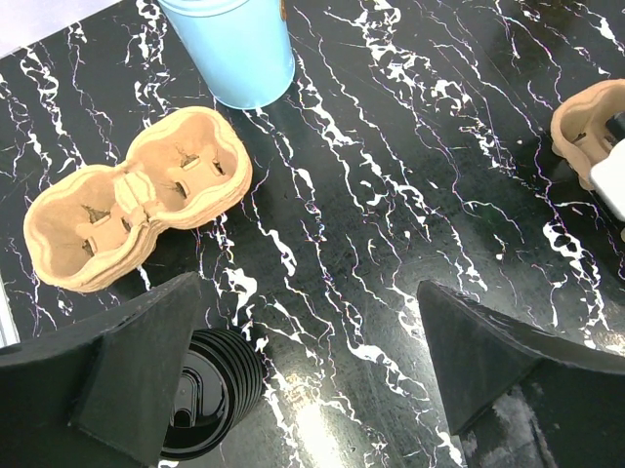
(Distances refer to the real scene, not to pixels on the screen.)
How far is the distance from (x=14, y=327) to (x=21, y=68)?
0.32 metres

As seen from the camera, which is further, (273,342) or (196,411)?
(273,342)

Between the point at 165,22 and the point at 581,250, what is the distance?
21.23 inches

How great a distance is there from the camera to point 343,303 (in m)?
0.37

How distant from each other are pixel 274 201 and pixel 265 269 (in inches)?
2.89

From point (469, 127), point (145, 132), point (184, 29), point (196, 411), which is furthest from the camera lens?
point (469, 127)

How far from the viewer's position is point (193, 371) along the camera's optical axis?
28.7 cm

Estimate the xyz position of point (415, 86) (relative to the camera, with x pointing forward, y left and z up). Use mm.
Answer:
(422, -113, 169)

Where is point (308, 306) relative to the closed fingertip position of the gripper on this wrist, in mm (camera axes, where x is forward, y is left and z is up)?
(226, 4, -49)

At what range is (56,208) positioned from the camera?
358 millimetres

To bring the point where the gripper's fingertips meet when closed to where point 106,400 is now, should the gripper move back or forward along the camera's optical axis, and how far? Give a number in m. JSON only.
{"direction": "back", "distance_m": 0.066}

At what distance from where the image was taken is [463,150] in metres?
0.40

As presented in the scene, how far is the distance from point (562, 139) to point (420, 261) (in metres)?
0.17

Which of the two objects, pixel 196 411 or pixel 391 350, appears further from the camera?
pixel 391 350

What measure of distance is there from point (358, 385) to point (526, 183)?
26.2 centimetres

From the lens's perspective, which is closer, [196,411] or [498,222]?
[196,411]

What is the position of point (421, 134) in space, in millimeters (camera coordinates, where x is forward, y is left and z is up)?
(407, -115, 111)

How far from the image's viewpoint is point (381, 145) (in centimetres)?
40.9

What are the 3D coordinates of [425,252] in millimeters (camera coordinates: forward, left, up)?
(377, -110, -14)

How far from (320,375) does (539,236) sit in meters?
0.25

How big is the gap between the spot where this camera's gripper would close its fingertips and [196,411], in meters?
0.20

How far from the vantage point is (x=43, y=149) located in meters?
0.45

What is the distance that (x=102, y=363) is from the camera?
0.08 metres

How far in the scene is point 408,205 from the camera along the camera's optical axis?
390mm

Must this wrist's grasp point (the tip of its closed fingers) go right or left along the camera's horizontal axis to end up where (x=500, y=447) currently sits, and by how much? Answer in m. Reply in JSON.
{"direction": "right", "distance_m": 0.045}

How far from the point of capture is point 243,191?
14.21 inches

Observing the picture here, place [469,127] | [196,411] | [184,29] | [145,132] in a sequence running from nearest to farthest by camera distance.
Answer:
[196,411] → [184,29] → [145,132] → [469,127]
